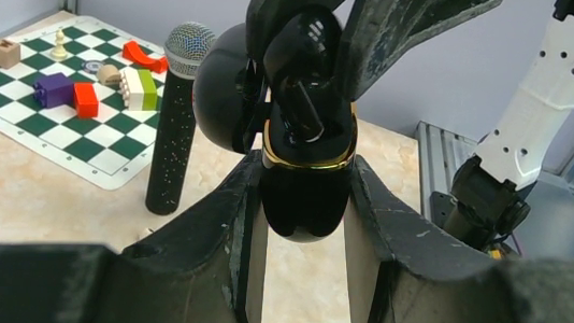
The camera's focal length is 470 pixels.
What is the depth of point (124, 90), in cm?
67.7
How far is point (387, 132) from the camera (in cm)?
84.0
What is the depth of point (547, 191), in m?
0.830
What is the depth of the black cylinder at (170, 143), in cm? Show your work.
Actual size ≈ 3.8 cm
Edge pixels: (155, 141), (191, 148)
Size in pixels = √((191 - 155)² + (148 - 141)²) = 37 px
Depth = focal length × actual size / size in pixels = 470 × 3.8 / 37 = 48.3 cm
